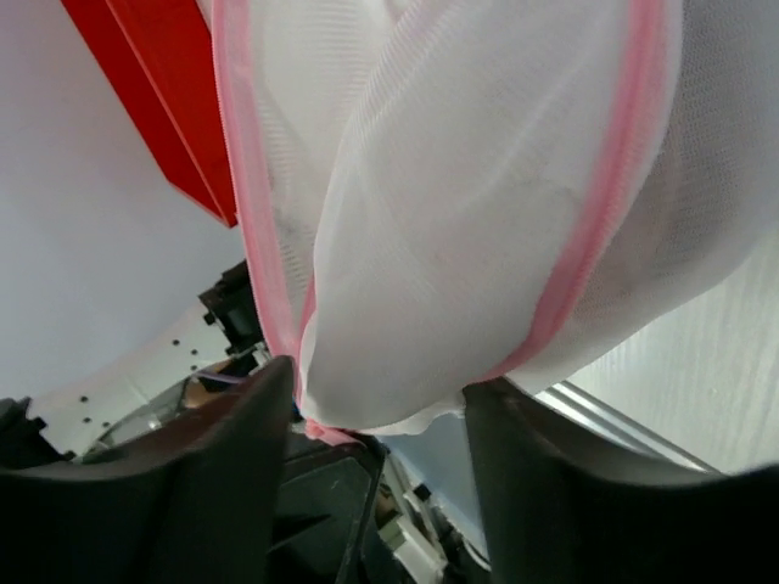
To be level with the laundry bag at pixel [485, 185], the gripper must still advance two centimetres.
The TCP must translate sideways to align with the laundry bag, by three centimetres to the right.
